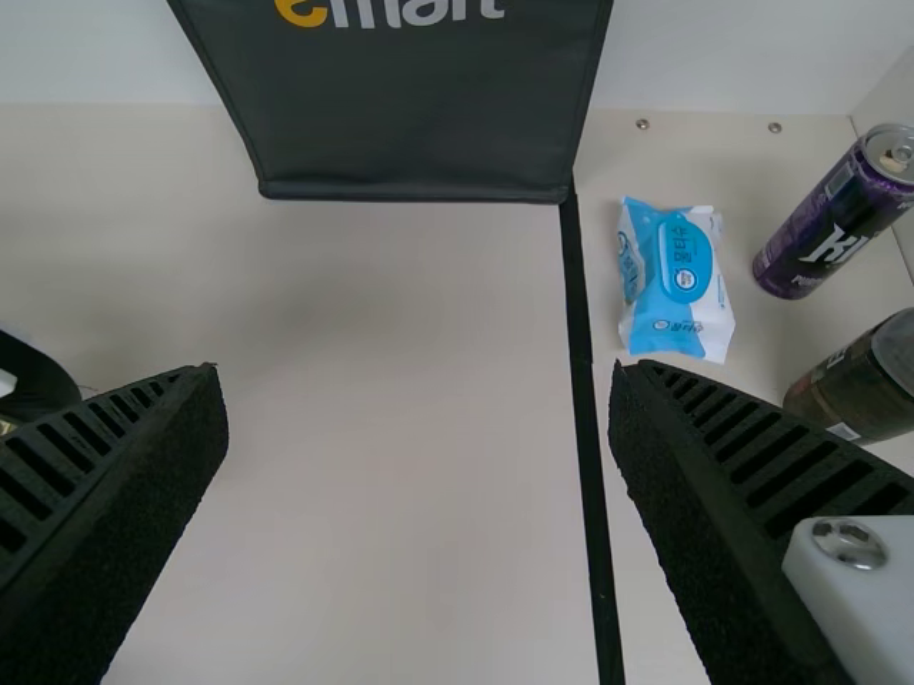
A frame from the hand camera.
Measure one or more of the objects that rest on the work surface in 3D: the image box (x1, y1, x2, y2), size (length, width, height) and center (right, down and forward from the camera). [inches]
- blue wet wipes pack: [618, 197, 735, 364]; [5.3, 3.4, 2.4]; [7.1, -2.1, 18.7] in

